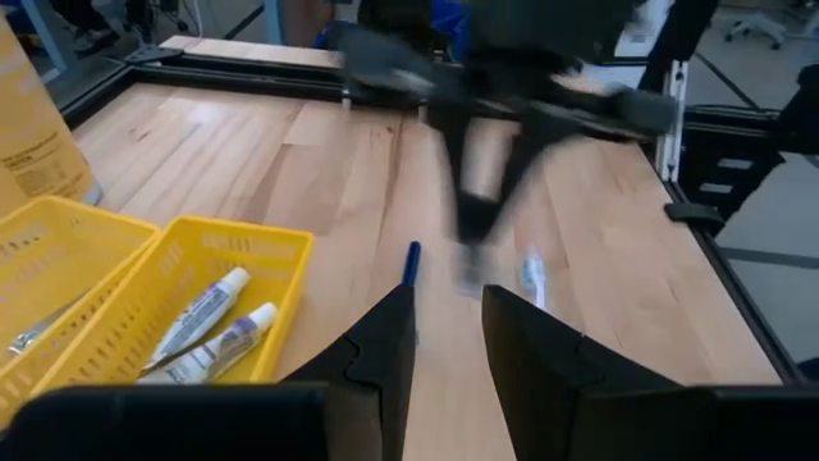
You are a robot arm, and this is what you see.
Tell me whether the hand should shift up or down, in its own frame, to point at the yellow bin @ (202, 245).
down

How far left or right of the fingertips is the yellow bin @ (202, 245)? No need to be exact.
left 18 cm

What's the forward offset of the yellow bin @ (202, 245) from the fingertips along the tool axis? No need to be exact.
roughly 21 cm

